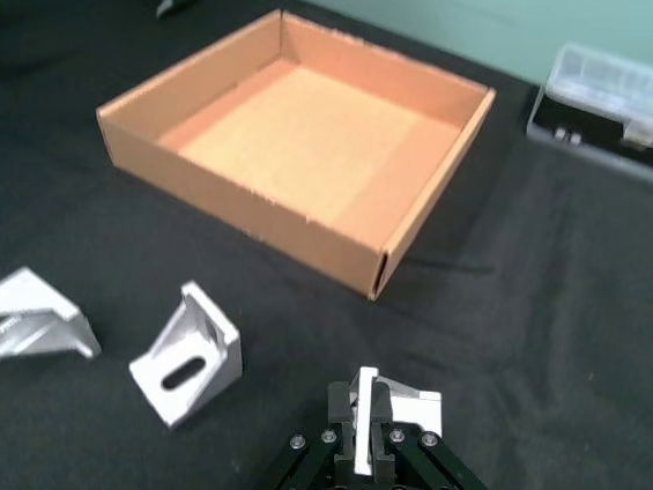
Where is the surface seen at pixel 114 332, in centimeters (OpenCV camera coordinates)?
(-10.6, 4.4, 22.7)

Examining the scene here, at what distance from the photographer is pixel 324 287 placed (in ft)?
0.851

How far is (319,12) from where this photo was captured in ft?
1.633

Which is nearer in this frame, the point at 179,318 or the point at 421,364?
the point at 179,318

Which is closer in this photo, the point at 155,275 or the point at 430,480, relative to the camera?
the point at 430,480

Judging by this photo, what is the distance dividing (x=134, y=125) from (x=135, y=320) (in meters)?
0.140

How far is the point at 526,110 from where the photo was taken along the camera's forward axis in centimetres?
41.6

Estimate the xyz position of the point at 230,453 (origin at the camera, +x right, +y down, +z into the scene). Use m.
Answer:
(-0.041, 0.090, 0.197)

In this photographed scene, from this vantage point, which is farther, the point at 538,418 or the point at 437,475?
the point at 538,418

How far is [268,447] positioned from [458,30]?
71.5cm

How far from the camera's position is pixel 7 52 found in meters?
0.377

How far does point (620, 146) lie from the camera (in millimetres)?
355

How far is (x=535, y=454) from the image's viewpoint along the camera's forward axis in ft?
0.699

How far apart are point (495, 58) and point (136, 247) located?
66.4 cm

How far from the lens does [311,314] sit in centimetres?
24.7

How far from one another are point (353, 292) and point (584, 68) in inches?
11.20

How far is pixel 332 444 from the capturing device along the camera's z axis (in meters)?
0.132

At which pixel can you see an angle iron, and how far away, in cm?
(413,405), 15.5 cm
